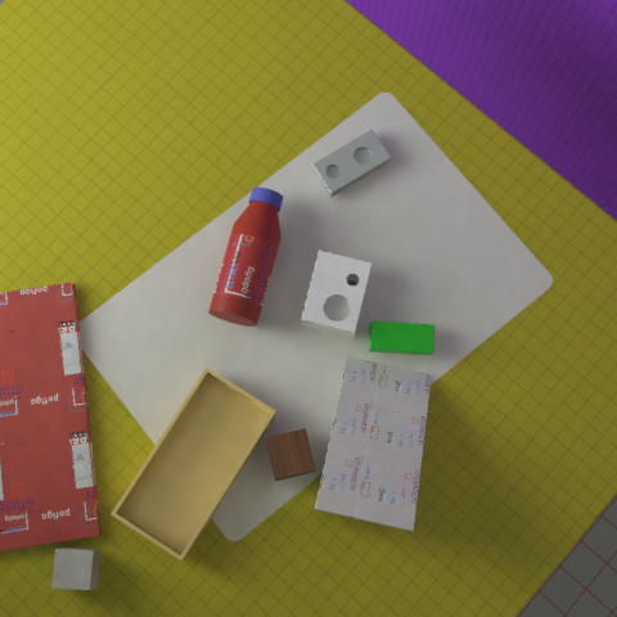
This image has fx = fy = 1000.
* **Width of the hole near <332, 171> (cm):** 1.4 centimeters
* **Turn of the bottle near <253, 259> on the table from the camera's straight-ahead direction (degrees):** 14°
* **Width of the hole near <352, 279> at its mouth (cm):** 1.2 centimeters
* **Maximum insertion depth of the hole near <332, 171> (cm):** 0.5 centimeters
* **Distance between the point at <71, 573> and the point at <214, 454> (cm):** 15.9 centimeters
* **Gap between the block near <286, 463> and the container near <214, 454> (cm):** 0.5 centimeters
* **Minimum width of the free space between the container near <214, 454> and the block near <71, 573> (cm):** 3.3 centimeters
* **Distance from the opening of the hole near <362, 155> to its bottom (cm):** 0.5 centimeters
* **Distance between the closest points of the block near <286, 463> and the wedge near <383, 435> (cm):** 0.6 centimeters
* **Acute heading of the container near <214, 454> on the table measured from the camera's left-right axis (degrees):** 58°
